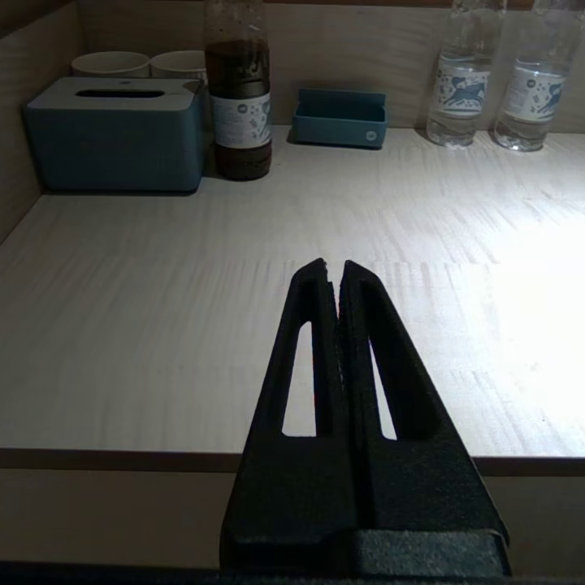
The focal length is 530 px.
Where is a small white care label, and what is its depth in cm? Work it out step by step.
Pixel: (240, 114)
Edge pixels: (213, 123), (269, 120)
Size in the image = sqrt((269 - 213)**2 + (123 - 120)**2) = 56 px
True size ~ 5.8 cm
Distance from the camera = focal length * true size / size in the image = 530 * 5.8 / 56 = 54.9 cm
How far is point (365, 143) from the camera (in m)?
0.661
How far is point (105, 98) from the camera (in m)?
0.525
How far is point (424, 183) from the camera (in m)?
0.594
